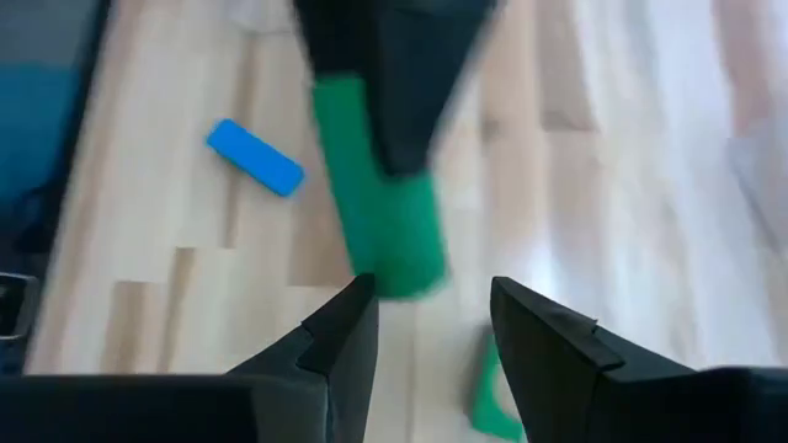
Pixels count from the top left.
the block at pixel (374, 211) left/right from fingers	0.018m left
